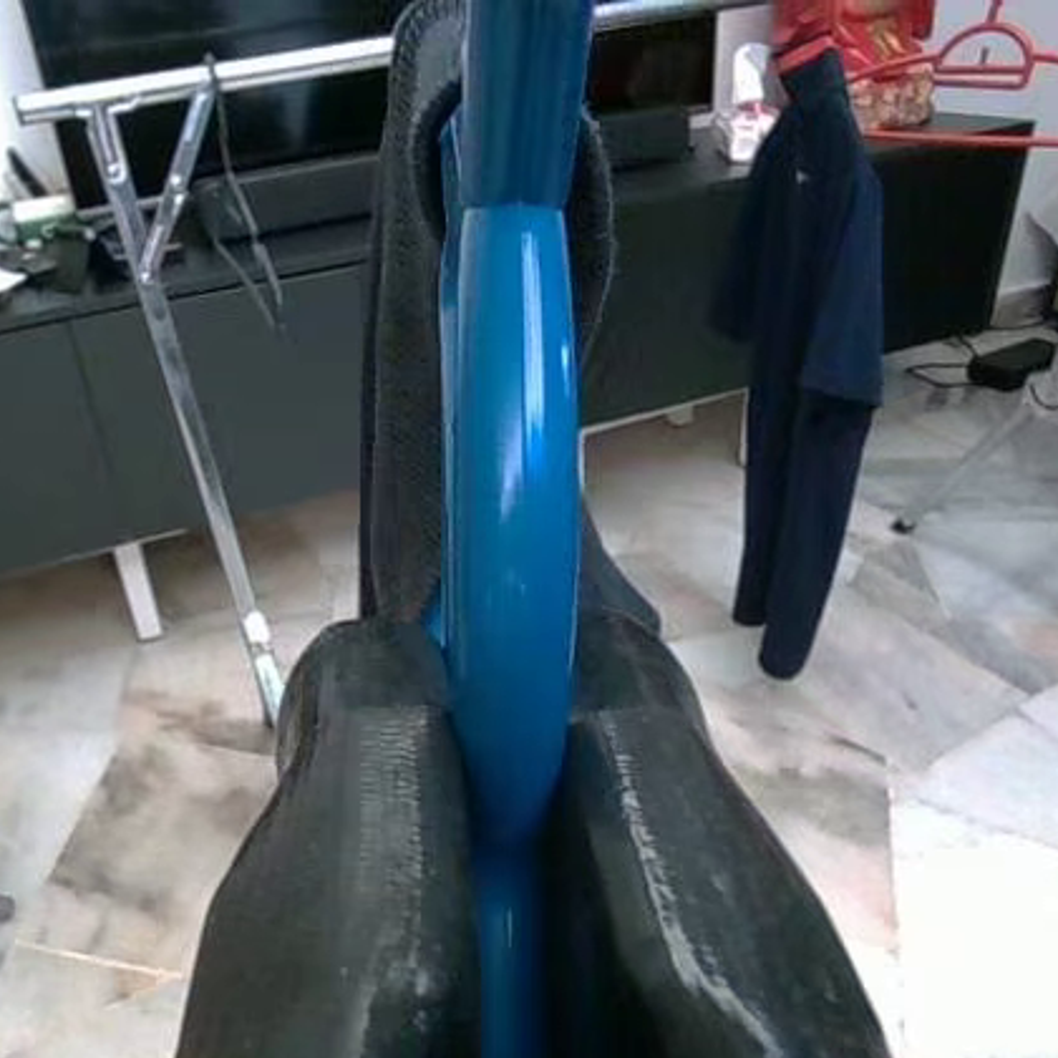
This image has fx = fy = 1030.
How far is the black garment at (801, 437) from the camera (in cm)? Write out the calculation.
Physical size ≈ 58.2 cm
Edge pixels: (794, 72), (806, 659)
Size in the image = √((806 − 794)² + (659 − 72)²) = 587 px
Distance = focal length × physical size ÷ size in the image = 1030 × 58.2 ÷ 587 = 102.1 cm
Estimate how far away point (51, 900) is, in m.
1.079
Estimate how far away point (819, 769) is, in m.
1.125
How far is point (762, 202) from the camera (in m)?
1.071
